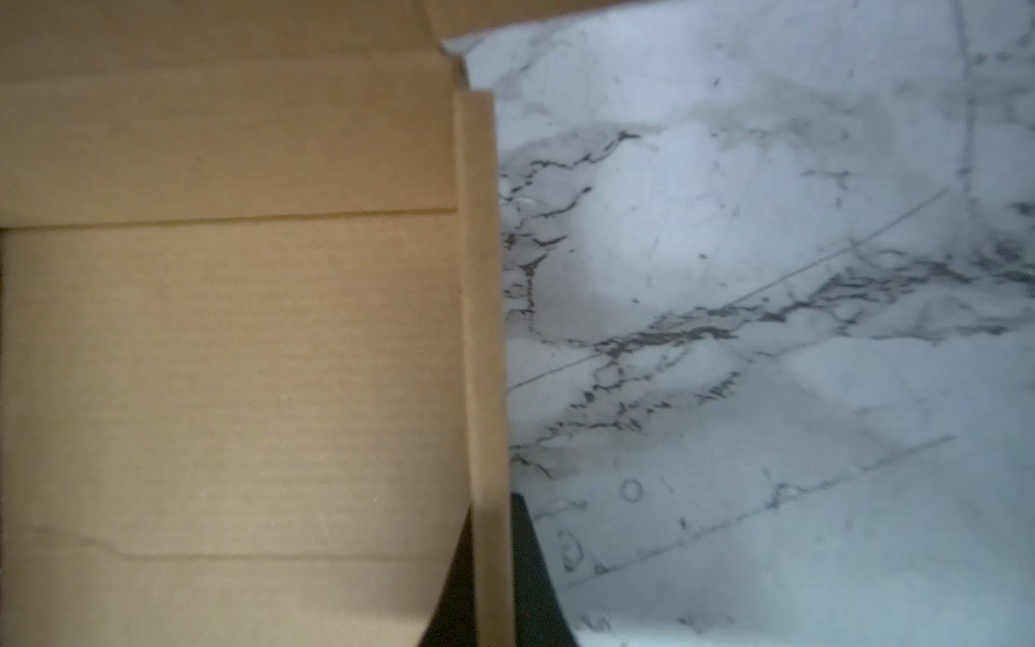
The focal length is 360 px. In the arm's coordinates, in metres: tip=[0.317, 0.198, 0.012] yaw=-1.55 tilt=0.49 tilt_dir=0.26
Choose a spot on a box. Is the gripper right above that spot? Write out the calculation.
Box: at (253, 398)
Spot straight below the gripper: (500, 507)
Offset right in the picture ≈ -0.065 m
Offset up in the picture ≈ 0.027 m
Picture right, in the arm's axes = (cos(yaw), sin(yaw)) = (cos(-1.55), sin(-1.55)) = (0.021, -1.000)
Picture up, in the arm's axes = (-sin(yaw), cos(yaw)) = (1.000, 0.021)
Move = offset right × picture right + offset up × picture up = -0.065 × (0.021, -1.000) + 0.027 × (1.000, 0.021) = (0.026, 0.066) m
Goal = tip + move = (0.317, 0.198) + (0.026, 0.066) = (0.343, 0.264) m
Length of the move = √(0.026² + 0.066²) = 0.071 m
Lined up (within 0.02 m)? 0.071 ≥ 0.02, so no
